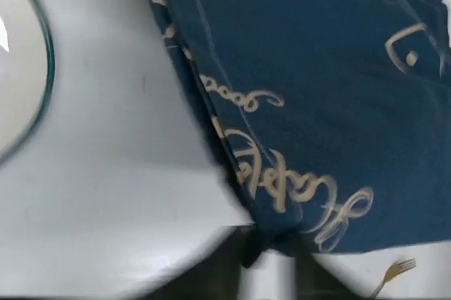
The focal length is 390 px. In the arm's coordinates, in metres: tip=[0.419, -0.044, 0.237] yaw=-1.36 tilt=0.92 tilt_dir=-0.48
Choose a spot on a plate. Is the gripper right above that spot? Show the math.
Plate: pixel (7, 50)
Where the gripper would land: (99, 166)
Offset right in the image ≈ -0.054 m
Offset up in the image ≈ 0.084 m
Image right, in the arm's axes = (cos(yaw), sin(yaw)) = (cos(-1.36), sin(-1.36)) = (0.209, -0.978)
Image up, in the arm's axes = (-sin(yaw), cos(yaw)) = (0.978, 0.209)
Move = offset right × image right + offset up × image up = -0.054 × (0.209, -0.978) + 0.084 × (0.978, 0.209) = (0.071, 0.070) m
Target = tip + move = (0.419, -0.044) + (0.071, 0.070) = (0.490, 0.026) m
Distance to move = √(0.071² + 0.070²) = 0.100 m
Lined up (within 0.02 m)? 0.100 ≥ 0.02, so no
